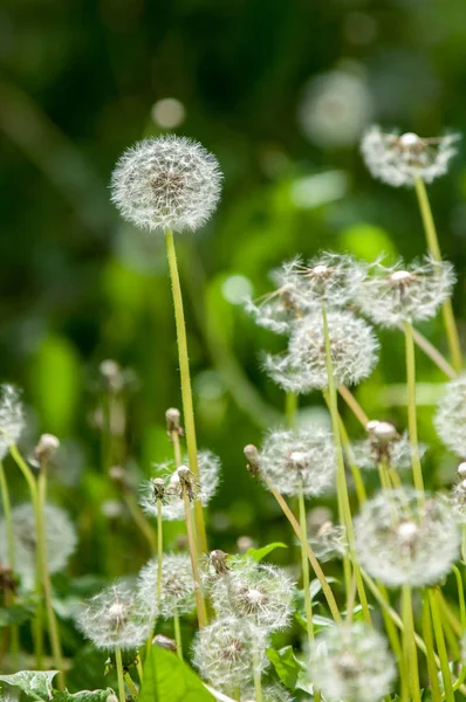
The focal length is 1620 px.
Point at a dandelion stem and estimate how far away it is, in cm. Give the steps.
Location: (186, 382)
Edges: (170, 229), (203, 550)
Size in the image = sqrt((203 - 170)^2 + (550 - 229)^2) = 323 px
Real size: about 13.4 cm
Depth = focal length * real size / size in the image = 1620 * 13.4 / 323 = 67.2 cm
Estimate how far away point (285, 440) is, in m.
0.73
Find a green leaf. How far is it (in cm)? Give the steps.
Location: (285, 665)
Edges: (273, 648), (295, 687)
Size in the image = sqrt((295 - 273)^2 + (687 - 648)^2) = 45 px
Real size: about 1.9 cm
Depth = focal length * real size / size in the image = 1620 * 1.9 / 45 = 68.4 cm
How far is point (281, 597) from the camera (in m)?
0.66
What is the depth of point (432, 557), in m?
0.57
